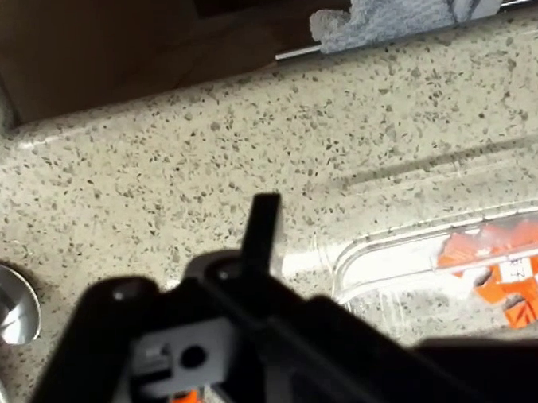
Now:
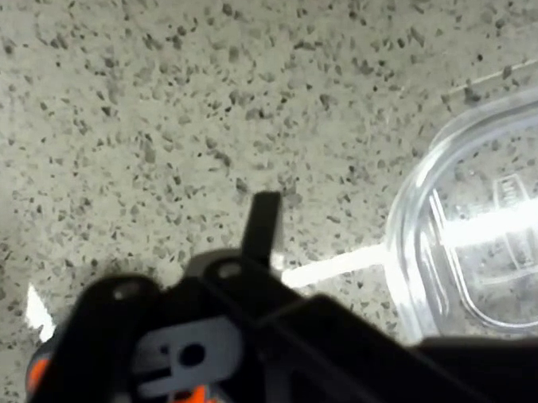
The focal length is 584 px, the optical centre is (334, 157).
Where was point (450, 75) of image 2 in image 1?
[358, 229]
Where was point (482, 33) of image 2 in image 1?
[378, 209]
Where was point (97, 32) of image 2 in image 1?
[152, 190]
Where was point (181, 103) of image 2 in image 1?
[199, 232]
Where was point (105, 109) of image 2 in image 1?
[152, 231]
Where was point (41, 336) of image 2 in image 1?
hidden
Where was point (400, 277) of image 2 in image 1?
hidden
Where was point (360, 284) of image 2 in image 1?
hidden
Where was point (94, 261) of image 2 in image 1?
hidden
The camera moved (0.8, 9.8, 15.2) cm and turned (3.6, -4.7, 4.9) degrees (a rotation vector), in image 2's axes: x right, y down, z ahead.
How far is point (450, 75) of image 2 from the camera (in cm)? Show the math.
Match in image 1: (358, 229)
Lens distortion: small
With the camera's turn undone = (358, 229) rotated by (-3.6, 4.7, -4.9) degrees = (414, 263)
Disparity in y = 263 - 75 = 188 px
Pixels from centre = 263 - 157 = 106 px
Depth = (focal length · move down - pixels from centre · move ahead) / disparity = (584 · 9.8 - 106 · 15.2) / 188 = (5723.2 - 1611.2) / 188 = 4112 / 188 = 21.9 cm
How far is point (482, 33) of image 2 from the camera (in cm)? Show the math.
Match in image 1: (378, 209)
Lens distortion: small
With the camera's turn undone = (378, 209) rotated by (-3.6, 4.7, -4.9) degrees = (433, 241)
Disparity in y = 241 - 33 = 208 px
Pixels from centre = 241 - 157 = 84 px
Depth = (focal length · move down - pixels from centre · move ahead) / disparity = (584 · 9.8 - 84 · 15.2) / 208 = (5723.2 - 1276.8) / 208 = 4446.4 / 208 = 21.4 cm
